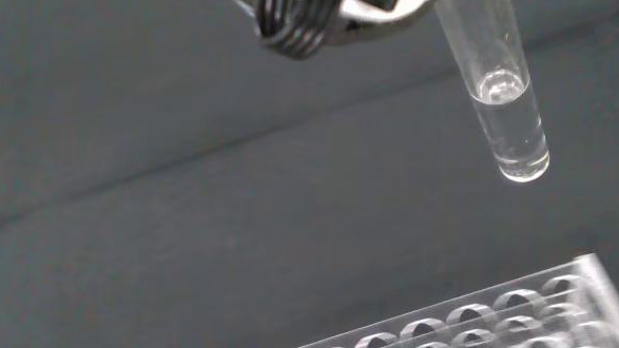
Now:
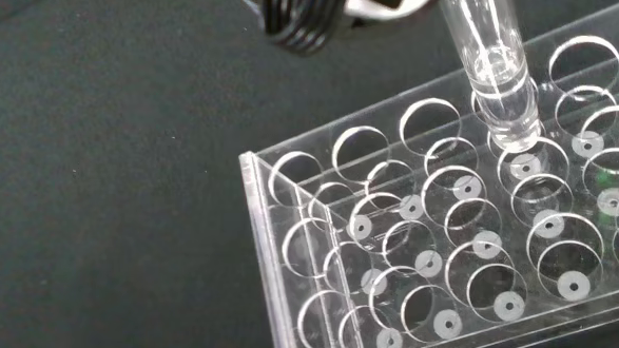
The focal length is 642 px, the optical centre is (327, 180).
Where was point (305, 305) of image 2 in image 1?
out of view
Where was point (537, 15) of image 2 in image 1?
[333, 305]
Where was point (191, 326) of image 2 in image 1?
out of view
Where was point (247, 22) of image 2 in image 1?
[133, 281]
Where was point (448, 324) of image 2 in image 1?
out of view
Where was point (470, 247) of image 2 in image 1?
out of view
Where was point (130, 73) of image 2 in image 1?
[34, 311]
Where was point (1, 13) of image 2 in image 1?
out of view
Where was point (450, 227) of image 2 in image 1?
out of view
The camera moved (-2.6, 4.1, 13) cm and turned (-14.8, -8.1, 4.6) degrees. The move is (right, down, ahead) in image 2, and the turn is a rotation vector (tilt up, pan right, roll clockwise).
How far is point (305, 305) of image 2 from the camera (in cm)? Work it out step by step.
Match in image 1: out of view, so can't triangulate
Depth ≈ 22.0 cm
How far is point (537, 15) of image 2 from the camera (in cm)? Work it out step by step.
Match in image 1: (333, 305)
Lens distortion: small
Corrected for the turn = (333, 305) rotated by (14.8, 8.1, -4.6) degrees = (427, 133)
Disparity in y = 133 − 15 = 118 px
Pixels from centre = 133 − 180 = -47 px
Depth = (focal length × move down − pixels from centre × move ahead) / disparity = (642 × 4.1 − (-47) × 13) / 118 = (2632.2 − (-611)) / 118 = 3243.2 / 118 = 27.5 cm
